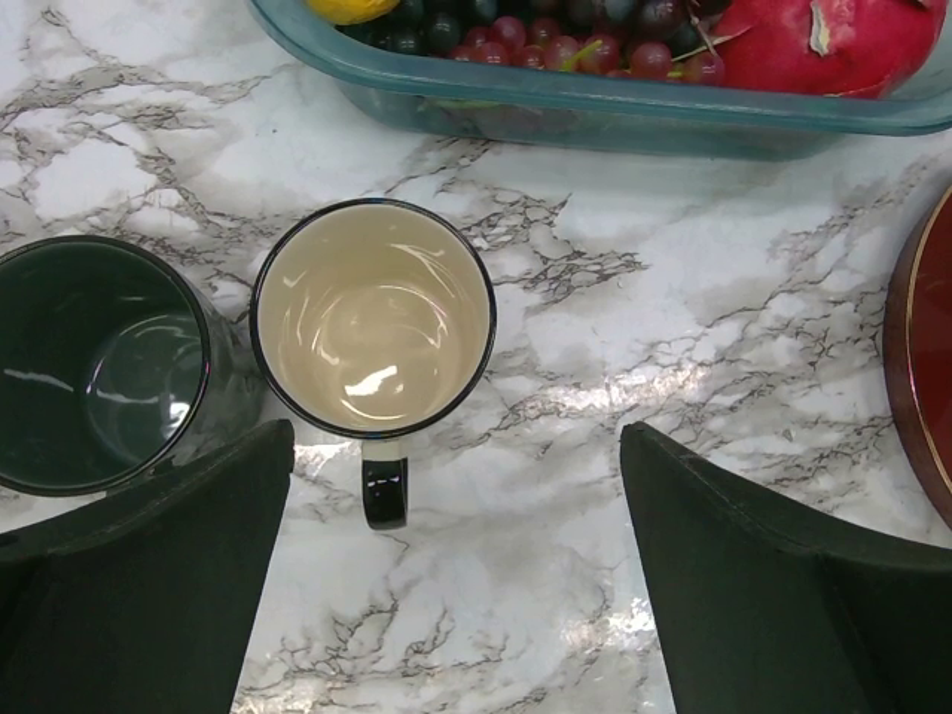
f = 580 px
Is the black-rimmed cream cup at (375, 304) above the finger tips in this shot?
yes

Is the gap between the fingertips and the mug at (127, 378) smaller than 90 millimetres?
no

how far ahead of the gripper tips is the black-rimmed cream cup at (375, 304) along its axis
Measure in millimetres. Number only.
127

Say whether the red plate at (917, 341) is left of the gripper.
no

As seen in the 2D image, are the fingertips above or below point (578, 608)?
above

